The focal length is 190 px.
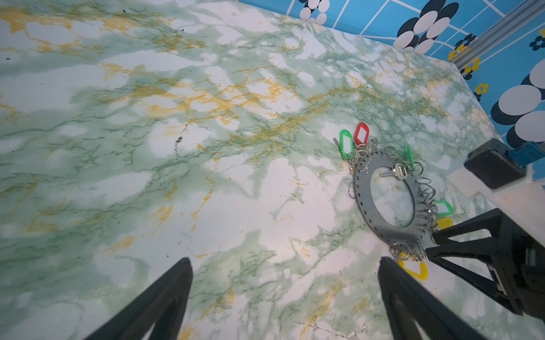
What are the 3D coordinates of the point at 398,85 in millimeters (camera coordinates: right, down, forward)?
(252, -147, 419)

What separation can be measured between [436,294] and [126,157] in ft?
1.287

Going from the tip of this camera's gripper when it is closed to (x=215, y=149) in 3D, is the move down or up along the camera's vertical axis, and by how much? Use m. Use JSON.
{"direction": "up", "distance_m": 0.060}

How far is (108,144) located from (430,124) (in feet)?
1.740

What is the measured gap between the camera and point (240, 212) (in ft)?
0.653

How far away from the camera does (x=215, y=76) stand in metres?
0.252

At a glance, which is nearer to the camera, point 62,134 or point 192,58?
point 62,134

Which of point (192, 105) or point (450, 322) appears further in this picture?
point (192, 105)

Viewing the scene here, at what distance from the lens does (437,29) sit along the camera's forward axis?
1.696ft

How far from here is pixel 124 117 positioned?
7.58 inches

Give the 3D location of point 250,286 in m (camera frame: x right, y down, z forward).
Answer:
(-0.031, 0.112, 0.177)

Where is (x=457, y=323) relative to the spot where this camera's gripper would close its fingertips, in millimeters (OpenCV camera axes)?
(54, -2, -35)

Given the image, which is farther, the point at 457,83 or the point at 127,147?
the point at 457,83

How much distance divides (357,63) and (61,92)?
435mm

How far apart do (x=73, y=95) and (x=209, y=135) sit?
0.128m

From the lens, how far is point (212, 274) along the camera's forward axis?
0.557ft

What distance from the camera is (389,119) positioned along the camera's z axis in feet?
1.179

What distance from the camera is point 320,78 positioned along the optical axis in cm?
32.8

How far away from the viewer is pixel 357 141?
0.300 metres

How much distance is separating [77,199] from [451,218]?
1.579 feet

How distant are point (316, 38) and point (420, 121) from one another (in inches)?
10.50

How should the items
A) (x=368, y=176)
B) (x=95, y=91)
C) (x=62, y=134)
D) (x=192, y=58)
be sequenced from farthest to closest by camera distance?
1. (x=368, y=176)
2. (x=192, y=58)
3. (x=95, y=91)
4. (x=62, y=134)

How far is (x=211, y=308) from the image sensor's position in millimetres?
161

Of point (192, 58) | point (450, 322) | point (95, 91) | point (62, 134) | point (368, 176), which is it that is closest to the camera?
point (450, 322)

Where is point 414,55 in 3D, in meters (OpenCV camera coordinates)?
(0.349, -0.259, 0.513)

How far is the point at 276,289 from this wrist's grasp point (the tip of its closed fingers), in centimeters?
11.3

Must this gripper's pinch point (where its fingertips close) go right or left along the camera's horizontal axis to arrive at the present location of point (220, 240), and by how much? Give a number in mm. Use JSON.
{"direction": "left", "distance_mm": 61}
